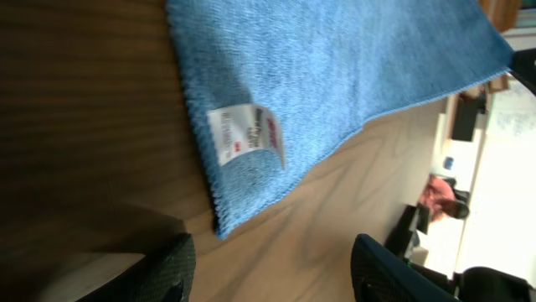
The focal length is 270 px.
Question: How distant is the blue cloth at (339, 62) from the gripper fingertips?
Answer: 12.5 centimetres

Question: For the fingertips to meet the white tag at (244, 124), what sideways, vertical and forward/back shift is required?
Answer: Left 0.9 centimetres, up 3.4 centimetres, forward 3.0 centimetres

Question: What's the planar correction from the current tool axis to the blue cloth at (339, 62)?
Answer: Right 4.5 centimetres, up 4.7 centimetres

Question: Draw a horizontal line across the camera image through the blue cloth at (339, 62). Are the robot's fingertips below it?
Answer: Yes

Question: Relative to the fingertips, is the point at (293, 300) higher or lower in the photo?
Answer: Lower

